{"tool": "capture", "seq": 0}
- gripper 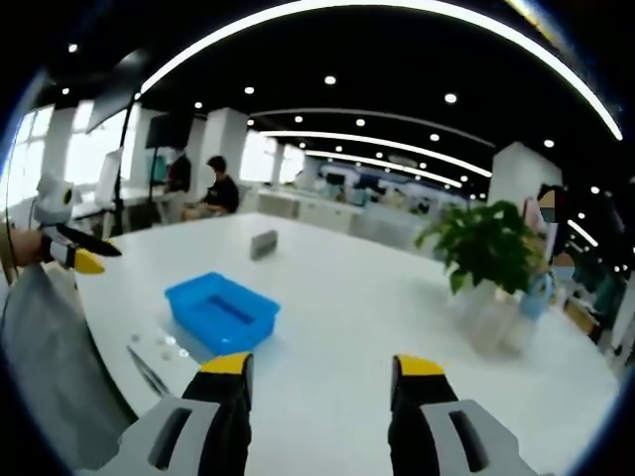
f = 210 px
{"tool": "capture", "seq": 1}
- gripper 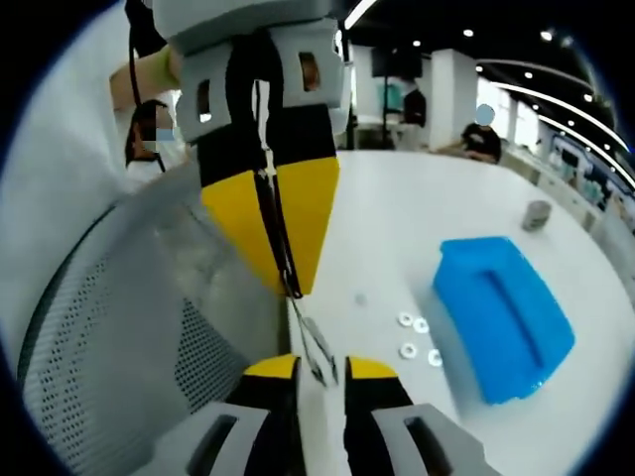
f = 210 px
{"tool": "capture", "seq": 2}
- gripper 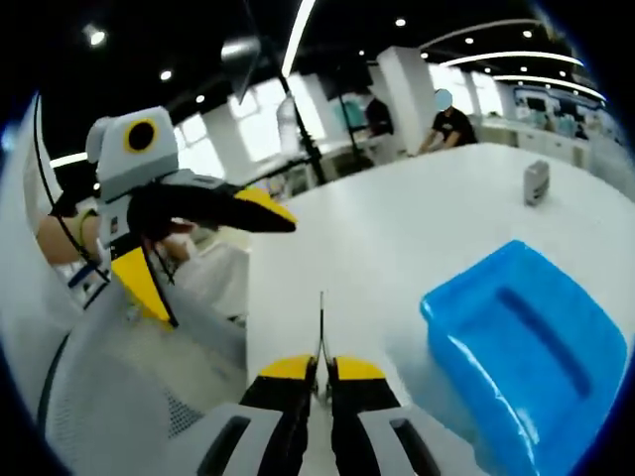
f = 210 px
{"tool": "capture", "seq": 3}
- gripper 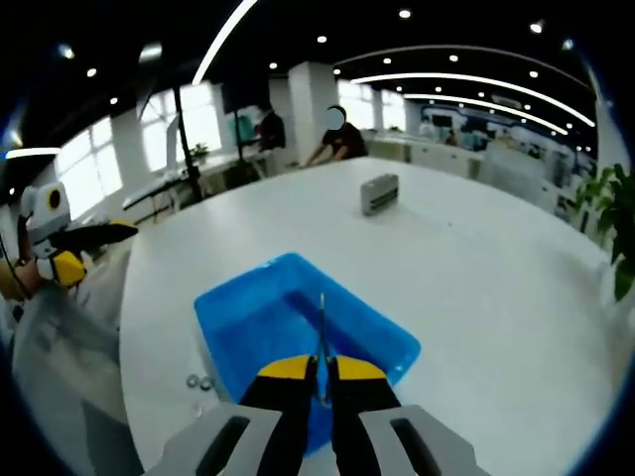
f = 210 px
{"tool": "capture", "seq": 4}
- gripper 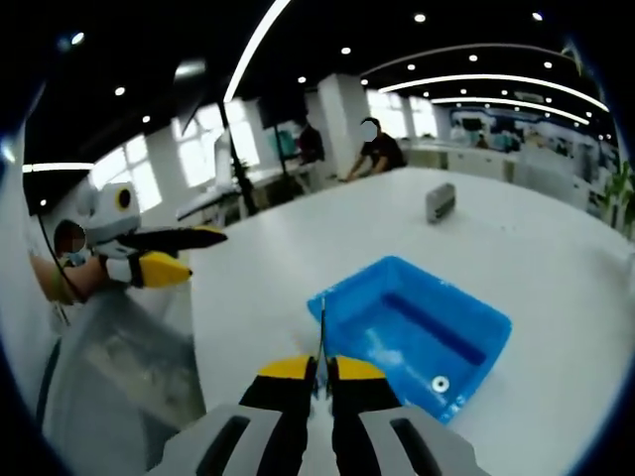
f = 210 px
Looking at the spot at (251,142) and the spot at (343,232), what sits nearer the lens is the spot at (343,232).
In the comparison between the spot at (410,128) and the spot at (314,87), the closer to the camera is the spot at (314,87).
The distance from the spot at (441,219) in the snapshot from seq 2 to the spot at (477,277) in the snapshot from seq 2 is 7.6 in.
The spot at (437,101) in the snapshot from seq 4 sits 164.4 in from the camera.
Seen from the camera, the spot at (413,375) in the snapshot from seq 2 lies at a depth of 5.1 in.
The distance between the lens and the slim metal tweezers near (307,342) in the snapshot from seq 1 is 6.8 in.
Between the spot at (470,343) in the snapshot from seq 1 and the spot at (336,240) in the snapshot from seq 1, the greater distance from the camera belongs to the spot at (336,240) in the snapshot from seq 1.
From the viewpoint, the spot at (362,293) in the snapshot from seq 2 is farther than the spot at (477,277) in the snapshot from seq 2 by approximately 3.9 in.
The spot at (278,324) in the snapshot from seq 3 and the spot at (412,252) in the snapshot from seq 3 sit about 8.8 in from each other.
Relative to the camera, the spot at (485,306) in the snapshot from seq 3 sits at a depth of 7.7 in.
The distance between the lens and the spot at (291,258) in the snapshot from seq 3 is 8.9 in.
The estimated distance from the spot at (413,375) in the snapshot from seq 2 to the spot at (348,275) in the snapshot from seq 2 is 5.9 in.
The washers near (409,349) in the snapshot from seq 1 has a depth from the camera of 6.3 in.
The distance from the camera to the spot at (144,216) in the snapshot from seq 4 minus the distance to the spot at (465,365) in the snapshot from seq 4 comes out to 106.3 in.
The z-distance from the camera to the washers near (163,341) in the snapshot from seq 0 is 9.3 in.
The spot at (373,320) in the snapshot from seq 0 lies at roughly 16.5 in from the camera.
